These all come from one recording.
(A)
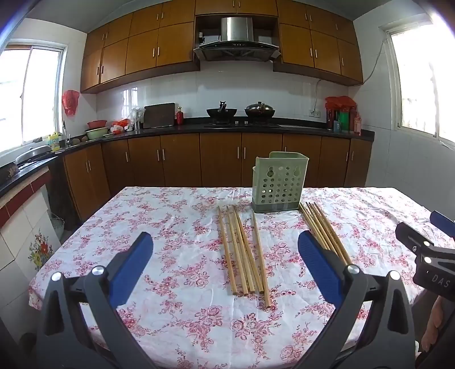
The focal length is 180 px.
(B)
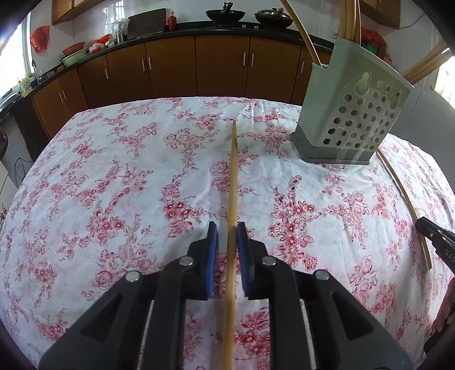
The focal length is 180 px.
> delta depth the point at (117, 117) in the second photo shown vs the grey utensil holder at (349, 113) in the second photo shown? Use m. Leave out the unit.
0.11
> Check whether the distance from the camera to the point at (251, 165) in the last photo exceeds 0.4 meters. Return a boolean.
False
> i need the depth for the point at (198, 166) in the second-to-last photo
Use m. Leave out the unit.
1.63
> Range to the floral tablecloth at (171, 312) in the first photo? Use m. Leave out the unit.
0.18
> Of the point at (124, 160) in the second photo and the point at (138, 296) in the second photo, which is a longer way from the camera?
point at (124, 160) in the second photo
